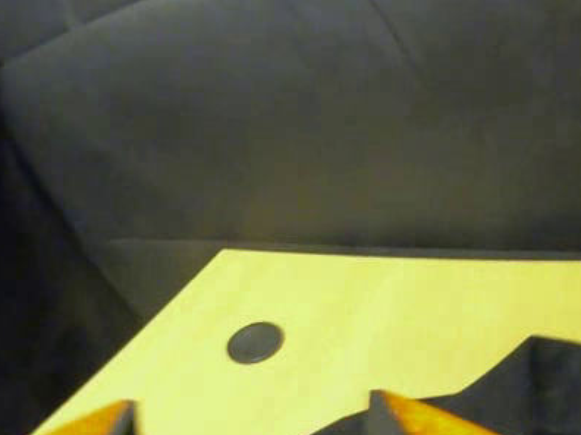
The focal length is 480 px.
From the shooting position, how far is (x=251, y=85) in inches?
18.95

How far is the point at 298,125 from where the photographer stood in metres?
0.480

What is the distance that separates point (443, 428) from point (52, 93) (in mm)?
712

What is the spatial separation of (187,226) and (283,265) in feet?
0.537

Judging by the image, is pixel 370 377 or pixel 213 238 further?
pixel 213 238

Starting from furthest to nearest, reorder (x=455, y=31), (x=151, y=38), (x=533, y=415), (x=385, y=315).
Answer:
1. (x=151, y=38)
2. (x=385, y=315)
3. (x=455, y=31)
4. (x=533, y=415)

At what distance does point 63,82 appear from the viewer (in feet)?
2.024

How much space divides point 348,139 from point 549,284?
0.241 m

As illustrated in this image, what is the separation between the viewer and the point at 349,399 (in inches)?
14.33

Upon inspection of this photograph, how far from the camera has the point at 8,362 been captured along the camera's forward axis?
67.5 centimetres

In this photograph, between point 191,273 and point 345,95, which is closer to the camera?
point 345,95

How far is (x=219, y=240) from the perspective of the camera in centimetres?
62.5

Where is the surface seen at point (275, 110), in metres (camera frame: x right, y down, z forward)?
(-0.014, -0.125, 0.485)

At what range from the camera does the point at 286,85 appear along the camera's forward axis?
46.3cm

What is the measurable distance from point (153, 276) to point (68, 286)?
0.216 metres

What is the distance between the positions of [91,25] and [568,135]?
55.5cm

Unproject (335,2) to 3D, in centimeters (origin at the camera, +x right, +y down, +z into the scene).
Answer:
(4.4, -21.9, 39.5)

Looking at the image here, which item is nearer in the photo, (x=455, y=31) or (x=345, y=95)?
(x=455, y=31)

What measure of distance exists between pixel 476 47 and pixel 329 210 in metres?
0.245

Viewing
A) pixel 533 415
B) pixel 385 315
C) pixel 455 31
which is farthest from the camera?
pixel 385 315

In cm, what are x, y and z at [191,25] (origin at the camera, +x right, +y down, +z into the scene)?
(-10.0, -23.6, 47.6)

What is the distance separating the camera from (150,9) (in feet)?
1.608

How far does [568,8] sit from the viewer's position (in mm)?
308
